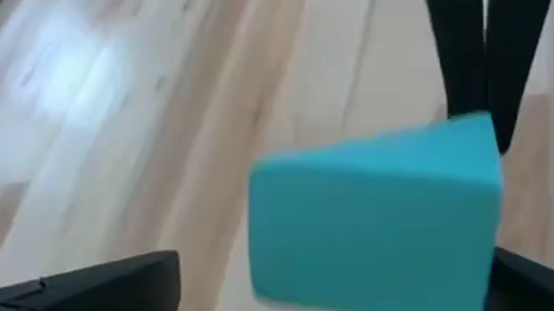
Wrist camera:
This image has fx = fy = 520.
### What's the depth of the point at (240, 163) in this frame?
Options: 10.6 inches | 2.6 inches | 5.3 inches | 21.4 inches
10.6 inches

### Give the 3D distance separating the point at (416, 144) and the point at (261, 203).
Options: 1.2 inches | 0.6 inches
1.2 inches

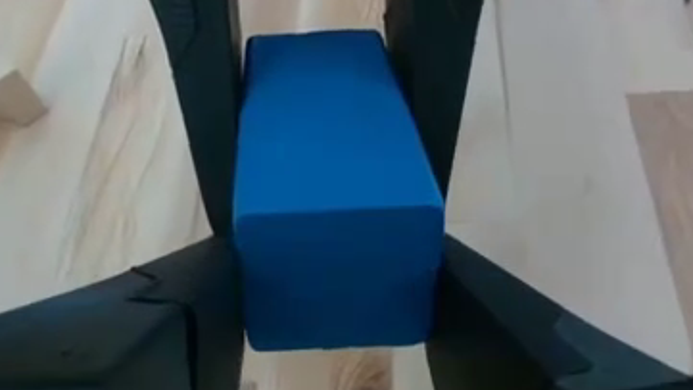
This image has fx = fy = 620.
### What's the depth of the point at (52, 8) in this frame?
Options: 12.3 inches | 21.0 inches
12.3 inches

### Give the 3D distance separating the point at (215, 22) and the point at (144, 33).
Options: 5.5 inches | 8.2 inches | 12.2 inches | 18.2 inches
8.2 inches

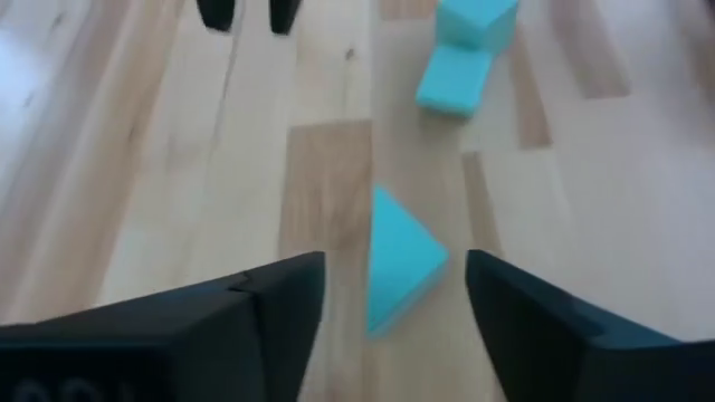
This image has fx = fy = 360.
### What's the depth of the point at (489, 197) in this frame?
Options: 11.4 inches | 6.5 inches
6.5 inches

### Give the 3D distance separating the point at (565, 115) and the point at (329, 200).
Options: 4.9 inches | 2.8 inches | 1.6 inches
4.9 inches

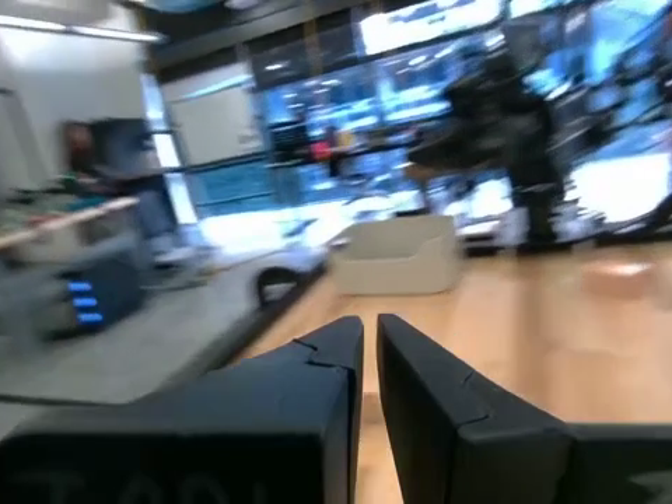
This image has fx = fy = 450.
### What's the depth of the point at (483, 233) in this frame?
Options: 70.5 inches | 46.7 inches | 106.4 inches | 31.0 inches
31.0 inches

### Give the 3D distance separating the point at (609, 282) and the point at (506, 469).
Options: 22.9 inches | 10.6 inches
22.9 inches

